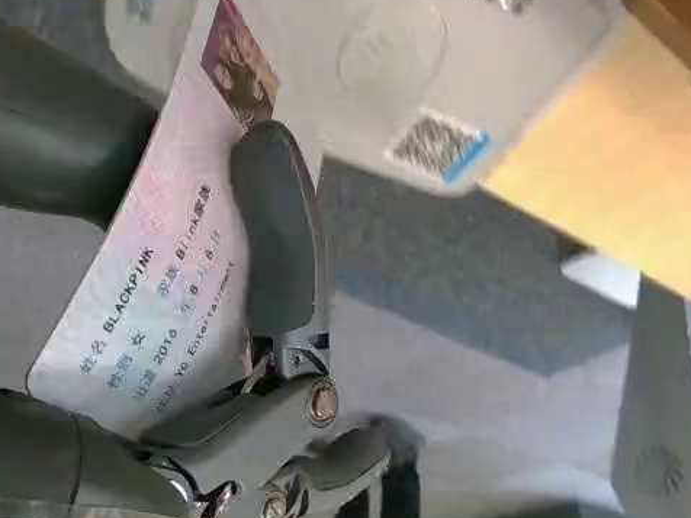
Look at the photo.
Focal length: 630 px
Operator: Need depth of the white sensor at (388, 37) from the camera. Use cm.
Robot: 17 centimetres
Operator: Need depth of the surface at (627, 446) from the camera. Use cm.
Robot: 123 centimetres
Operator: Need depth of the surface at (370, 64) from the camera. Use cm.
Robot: 18 centimetres
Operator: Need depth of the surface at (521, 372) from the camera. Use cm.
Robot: 202 centimetres
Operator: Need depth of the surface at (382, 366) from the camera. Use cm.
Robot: 203 centimetres
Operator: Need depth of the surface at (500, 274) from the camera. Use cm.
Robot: 160 centimetres
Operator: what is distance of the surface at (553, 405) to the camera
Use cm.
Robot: 222 centimetres
